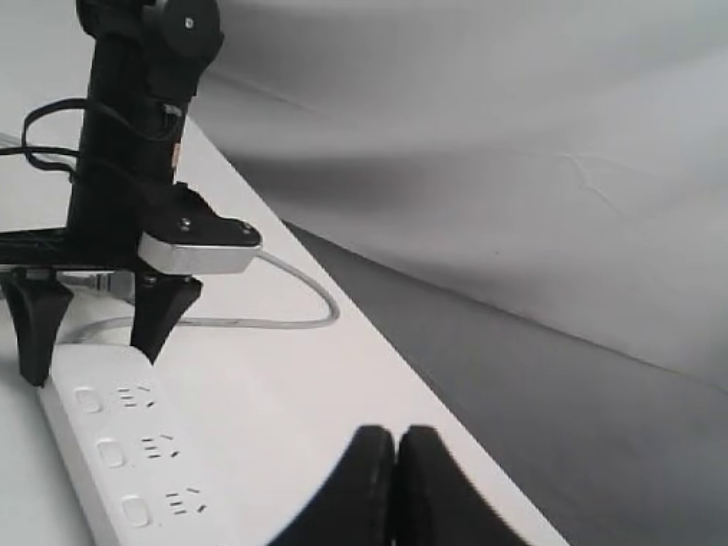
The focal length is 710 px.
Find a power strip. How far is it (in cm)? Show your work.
Pixel: (144, 487)
Endpoints: (78, 494), (192, 447)
Span in the image = sqrt((192 - 78)**2 + (494 - 447)**2) = 123 px
True span ~ 7.2 cm
Depth = focal length * true span / span in the image = 710 * 7.2 / 123 = 41.6 cm
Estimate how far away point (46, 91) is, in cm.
76.6
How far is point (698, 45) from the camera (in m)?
0.819
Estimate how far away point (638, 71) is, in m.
0.857
